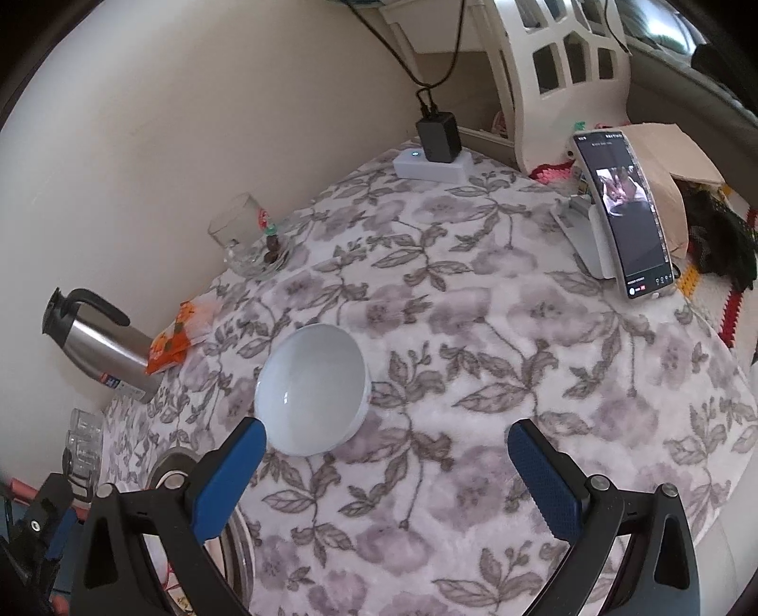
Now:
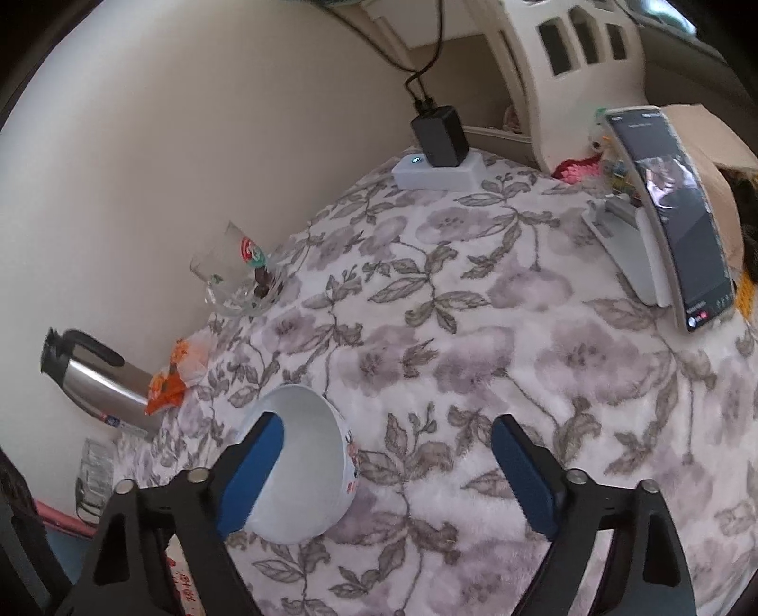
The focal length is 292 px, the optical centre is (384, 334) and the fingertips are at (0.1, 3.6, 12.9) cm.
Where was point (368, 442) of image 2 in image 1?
[374, 375]
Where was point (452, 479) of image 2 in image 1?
[444, 399]
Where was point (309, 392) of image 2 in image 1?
[331, 328]
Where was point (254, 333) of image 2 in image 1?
[264, 293]
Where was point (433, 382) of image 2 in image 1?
[428, 326]
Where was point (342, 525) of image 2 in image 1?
[352, 444]
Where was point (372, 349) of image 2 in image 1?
[378, 302]
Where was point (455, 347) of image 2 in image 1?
[445, 301]
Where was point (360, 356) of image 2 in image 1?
[368, 307]
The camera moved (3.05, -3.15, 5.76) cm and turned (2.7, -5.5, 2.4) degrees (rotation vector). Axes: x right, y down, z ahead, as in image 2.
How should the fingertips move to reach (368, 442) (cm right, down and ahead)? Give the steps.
Match in image 1: (374, 375)
Lens distortion: too large to triangulate
Depth: about 20.9 cm
Right of the camera: about -1.2 cm
Down from the camera: about 8.2 cm
Offset = (right, down, depth) - fingertips = (-1.2, 8.2, 20.9) - (0.1, 3.6, 12.9) = (-1.3, 4.6, 8.0) cm
Between the fingers? no
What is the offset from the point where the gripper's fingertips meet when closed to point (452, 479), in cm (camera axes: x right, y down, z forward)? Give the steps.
Match in image 1: (444, 399)
Lens distortion: too large to triangulate
Depth: about 16.8 cm
Right of the camera: about 4.4 cm
Down from the camera: about 9.4 cm
Offset = (right, down, depth) - fingertips = (4.4, 9.4, 16.8) - (0.1, 3.6, 12.9) = (4.3, 5.8, 3.9) cm
Between the fingers? no
